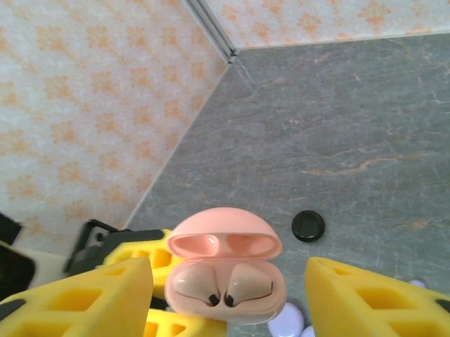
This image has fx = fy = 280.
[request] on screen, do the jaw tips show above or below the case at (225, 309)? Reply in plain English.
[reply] The jaw tips appear above the case at (225, 309) in the picture.
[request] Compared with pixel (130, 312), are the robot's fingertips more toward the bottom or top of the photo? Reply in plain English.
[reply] The robot's fingertips are closer to the top edge than pixel (130, 312).
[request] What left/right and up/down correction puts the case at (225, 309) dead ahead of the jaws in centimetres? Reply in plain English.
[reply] Needs 0.1 cm to the left and 2.1 cm down to point at the case at (225, 309).
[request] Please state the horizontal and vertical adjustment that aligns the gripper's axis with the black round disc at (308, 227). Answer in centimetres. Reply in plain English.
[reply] The sideways and vertical offset from the gripper's axis to the black round disc at (308, 227) is 11.8 cm to the right and 18.5 cm down.
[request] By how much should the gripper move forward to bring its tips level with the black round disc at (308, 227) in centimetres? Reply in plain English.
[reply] Still 25.6 cm.
